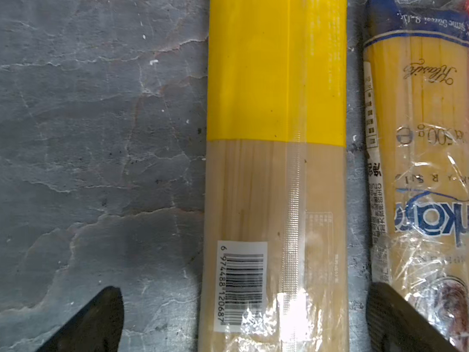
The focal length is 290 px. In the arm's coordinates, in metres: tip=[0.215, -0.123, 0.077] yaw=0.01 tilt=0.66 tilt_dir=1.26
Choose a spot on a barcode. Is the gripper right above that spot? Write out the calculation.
Barcode: at (240, 257)
Where the gripper would land: (222, 272)
Error right in the image ~ 0.009 m
Error up in the image ~ 0.006 m
Image right, in the arm's axes = (cos(yaw), sin(yaw)) = (cos(0.01), sin(0.01)) = (1.000, 0.010)
Image up, in the arm's axes = (-sin(yaw), cos(yaw)) = (-0.010, 1.000)
Move = error right * image right + error up * image up = 0.009 * (1.000, 0.010) + 0.006 * (-0.010, 1.000) = (0.009, 0.006) m
New position = tip + move = (0.215, -0.123) + (0.009, 0.006) = (0.224, -0.117) m
Length of the move = sqrt(0.009**2 + 0.006**2) = 0.011 m
Lined up (within 0.02 m)? 0.011 < 0.02, so yes
